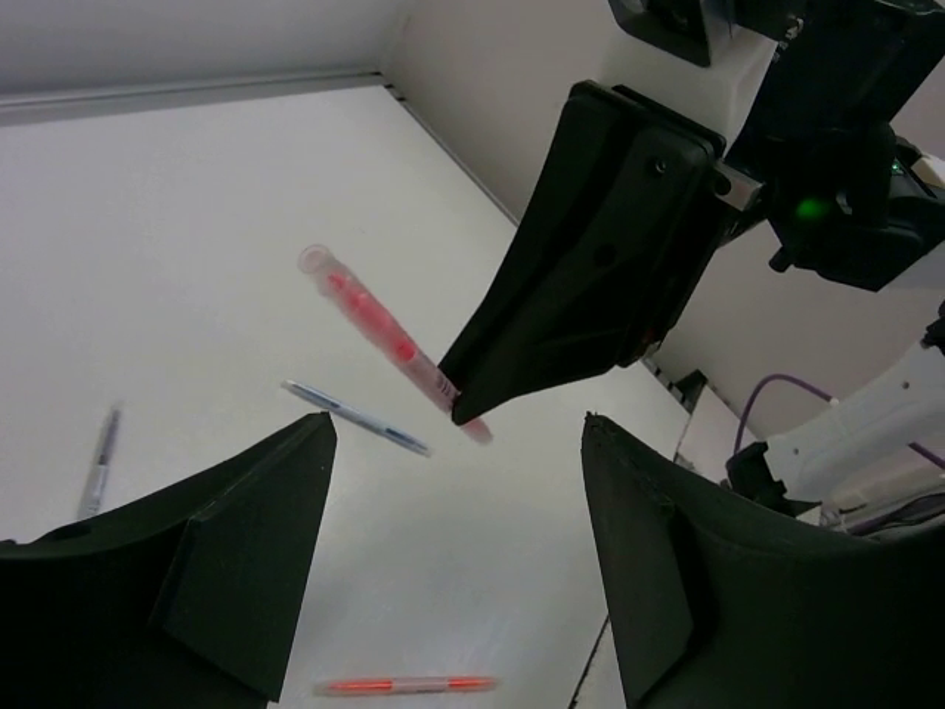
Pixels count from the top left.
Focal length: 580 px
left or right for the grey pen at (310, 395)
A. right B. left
B
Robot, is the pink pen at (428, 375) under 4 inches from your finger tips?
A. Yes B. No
A
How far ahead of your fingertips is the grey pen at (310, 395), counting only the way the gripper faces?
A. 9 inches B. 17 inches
A
